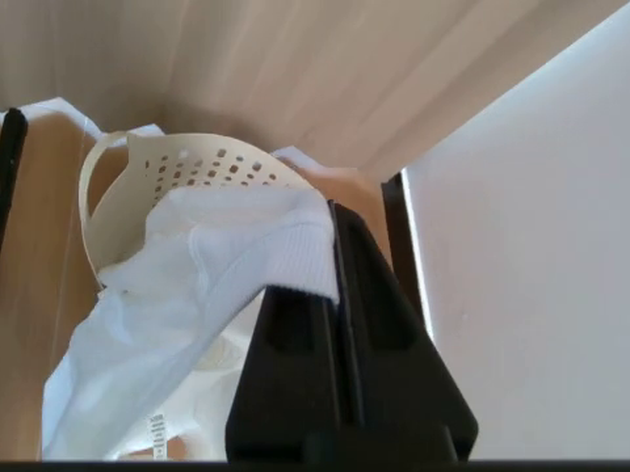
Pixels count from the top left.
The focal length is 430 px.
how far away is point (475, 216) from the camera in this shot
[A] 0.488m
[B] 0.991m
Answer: [B] 0.991m
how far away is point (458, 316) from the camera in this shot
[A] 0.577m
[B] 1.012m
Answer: [B] 1.012m
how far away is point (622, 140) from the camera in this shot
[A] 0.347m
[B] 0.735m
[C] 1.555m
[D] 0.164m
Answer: [B] 0.735m
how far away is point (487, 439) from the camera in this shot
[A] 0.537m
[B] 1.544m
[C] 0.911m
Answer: [C] 0.911m
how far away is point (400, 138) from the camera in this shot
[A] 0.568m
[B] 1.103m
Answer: [B] 1.103m
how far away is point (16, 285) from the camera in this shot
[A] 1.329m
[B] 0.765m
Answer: [B] 0.765m
